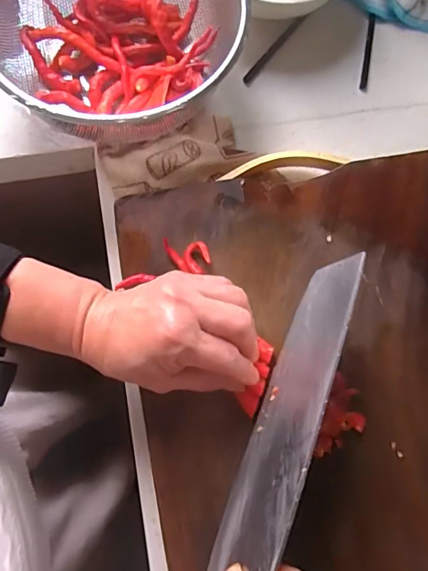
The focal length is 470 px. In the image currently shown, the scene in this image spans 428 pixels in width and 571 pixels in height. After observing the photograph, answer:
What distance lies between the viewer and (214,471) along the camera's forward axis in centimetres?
34.0

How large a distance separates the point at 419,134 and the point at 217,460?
339 mm

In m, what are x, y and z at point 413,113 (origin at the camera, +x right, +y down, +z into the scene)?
(0.193, -0.171, 0.443)

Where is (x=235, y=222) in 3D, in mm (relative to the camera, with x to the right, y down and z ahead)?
(16, -54, 368)

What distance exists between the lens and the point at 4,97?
41.0 cm

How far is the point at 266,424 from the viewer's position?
311 millimetres

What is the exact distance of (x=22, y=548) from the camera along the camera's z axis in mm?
312

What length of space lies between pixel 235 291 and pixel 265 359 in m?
0.062

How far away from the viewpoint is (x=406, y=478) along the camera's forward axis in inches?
13.61

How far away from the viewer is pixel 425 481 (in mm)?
342

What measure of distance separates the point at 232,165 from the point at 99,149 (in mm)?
117

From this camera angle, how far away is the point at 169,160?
390mm

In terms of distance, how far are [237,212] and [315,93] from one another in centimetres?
16.7

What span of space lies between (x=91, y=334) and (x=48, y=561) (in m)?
0.192

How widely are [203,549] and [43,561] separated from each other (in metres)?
0.123

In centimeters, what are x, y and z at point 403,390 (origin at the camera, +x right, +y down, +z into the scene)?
(13.3, 6.8, 34.6)

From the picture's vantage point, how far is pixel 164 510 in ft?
1.098

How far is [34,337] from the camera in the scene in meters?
0.301
